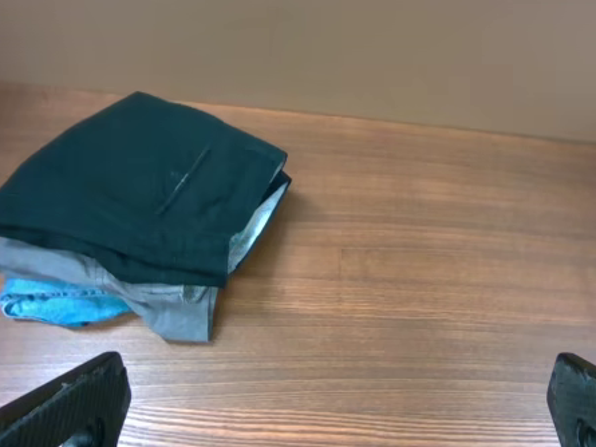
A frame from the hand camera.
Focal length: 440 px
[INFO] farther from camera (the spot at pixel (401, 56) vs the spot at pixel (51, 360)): the spot at pixel (401, 56)
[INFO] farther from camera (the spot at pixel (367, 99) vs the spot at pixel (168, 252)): the spot at pixel (367, 99)
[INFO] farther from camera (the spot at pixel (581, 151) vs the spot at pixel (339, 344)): the spot at pixel (581, 151)
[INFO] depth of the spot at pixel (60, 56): 0.713 meters
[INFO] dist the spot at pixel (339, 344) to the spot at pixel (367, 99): 0.421 meters
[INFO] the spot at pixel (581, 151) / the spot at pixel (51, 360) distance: 0.897 meters
